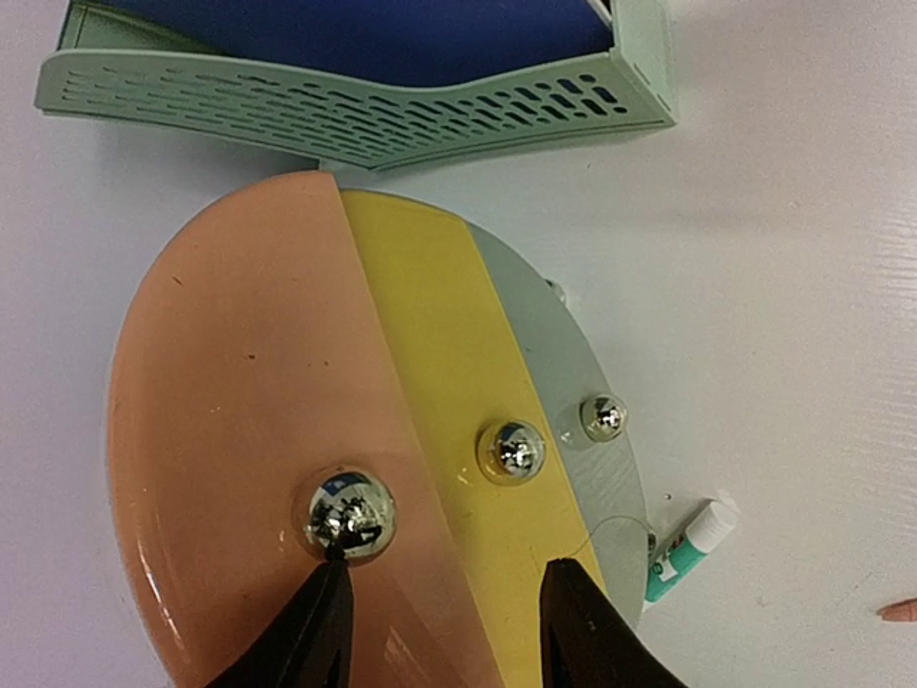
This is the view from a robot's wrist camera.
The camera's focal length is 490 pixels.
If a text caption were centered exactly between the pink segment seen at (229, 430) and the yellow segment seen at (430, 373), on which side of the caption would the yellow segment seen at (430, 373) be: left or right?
right

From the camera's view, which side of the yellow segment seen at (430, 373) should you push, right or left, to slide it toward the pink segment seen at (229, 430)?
right

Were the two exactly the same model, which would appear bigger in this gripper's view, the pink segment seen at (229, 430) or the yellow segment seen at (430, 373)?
the pink segment

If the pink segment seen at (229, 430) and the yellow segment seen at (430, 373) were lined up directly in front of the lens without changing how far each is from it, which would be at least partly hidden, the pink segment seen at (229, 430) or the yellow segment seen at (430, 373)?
the yellow segment

